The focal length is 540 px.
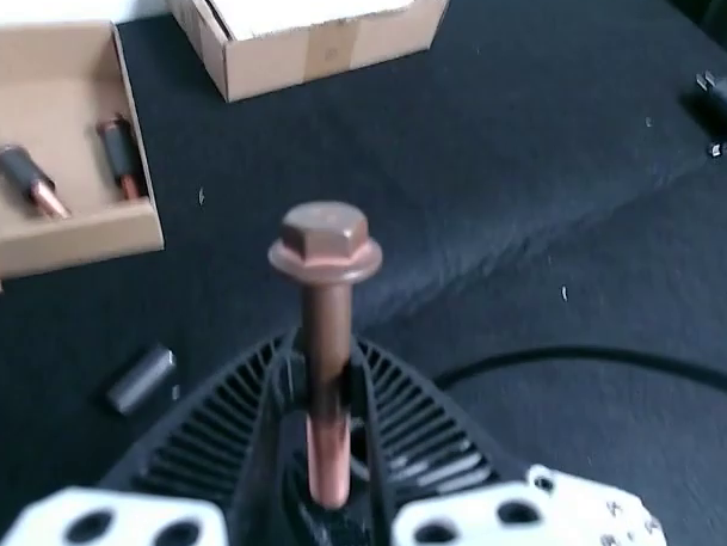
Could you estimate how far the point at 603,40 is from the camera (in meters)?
0.480

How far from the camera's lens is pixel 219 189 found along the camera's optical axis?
322 millimetres

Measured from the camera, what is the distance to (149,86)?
1.109 ft

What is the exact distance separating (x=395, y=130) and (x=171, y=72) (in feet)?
0.499

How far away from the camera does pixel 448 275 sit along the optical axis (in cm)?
33.6

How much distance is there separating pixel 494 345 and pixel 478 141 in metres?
0.153

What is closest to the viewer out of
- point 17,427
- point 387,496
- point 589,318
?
point 387,496

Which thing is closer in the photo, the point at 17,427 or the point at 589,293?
the point at 17,427

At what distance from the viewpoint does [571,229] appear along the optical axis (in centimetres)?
37.6

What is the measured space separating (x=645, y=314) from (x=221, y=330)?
10.59 inches

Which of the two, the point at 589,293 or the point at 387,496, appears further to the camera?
the point at 589,293

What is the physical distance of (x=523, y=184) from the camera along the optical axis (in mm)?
383

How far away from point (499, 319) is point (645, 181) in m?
0.184

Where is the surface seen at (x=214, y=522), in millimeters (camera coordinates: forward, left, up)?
(71, 19, -32)

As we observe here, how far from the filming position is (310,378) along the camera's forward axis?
122 millimetres

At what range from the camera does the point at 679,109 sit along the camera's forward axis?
468 mm

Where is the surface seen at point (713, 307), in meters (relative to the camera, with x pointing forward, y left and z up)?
(0.378, -0.240, -0.024)

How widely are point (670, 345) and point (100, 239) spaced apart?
34.5 centimetres

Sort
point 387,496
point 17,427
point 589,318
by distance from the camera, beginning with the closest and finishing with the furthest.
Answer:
point 387,496, point 17,427, point 589,318

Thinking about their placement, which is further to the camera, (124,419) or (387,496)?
(124,419)

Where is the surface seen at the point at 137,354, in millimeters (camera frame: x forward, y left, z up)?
(275, 114, -41)

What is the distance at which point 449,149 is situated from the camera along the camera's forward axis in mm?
380
